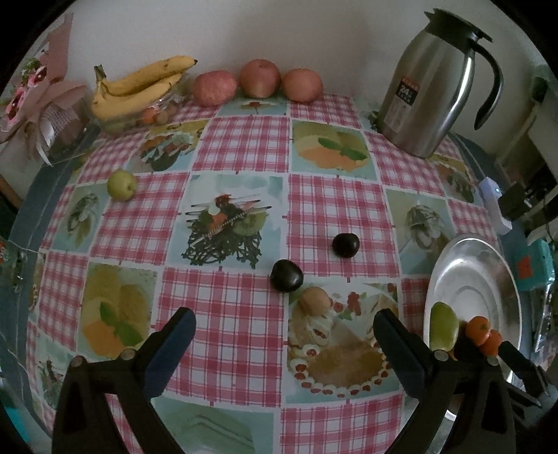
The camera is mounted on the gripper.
lens-to-point (415, 143) distance (mm) ... 272
point (148, 196) distance from lens (mm) ... 226
range to point (305, 395) (mm) ... 154
lens-to-point (287, 380) distance (mm) ... 160
point (290, 78) depth (mm) ... 283
sensor-to-point (403, 366) distance (mm) ... 69
point (185, 376) depth (mm) ... 152
